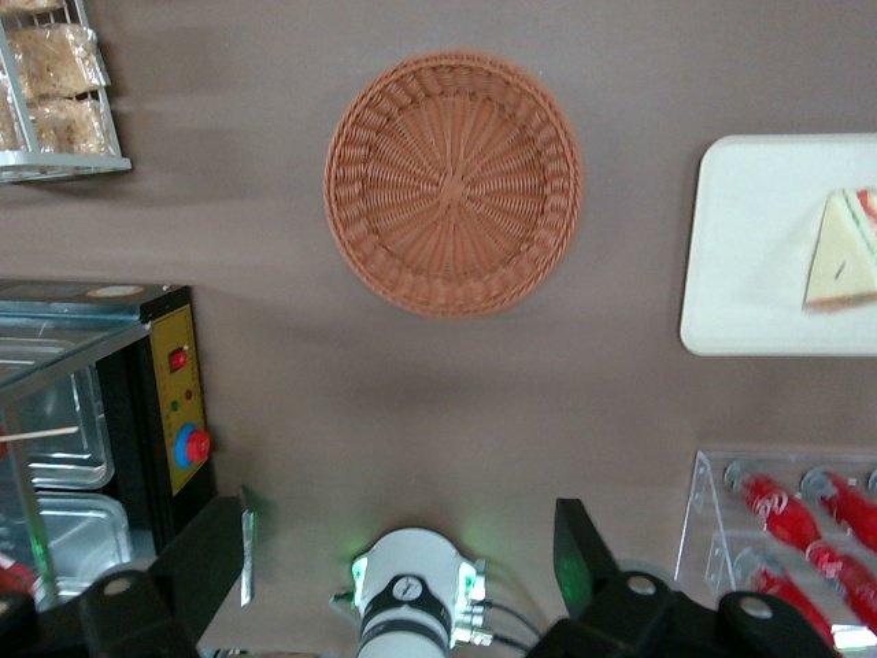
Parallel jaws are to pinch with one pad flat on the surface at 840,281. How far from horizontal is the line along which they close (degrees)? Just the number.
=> 89
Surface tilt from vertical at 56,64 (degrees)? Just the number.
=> 88
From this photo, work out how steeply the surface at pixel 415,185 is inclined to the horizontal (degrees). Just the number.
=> 0
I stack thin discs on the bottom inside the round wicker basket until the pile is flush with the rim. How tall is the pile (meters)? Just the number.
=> 0.047
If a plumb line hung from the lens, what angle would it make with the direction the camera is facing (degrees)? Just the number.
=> 17
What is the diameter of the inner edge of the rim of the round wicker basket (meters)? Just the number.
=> 0.274
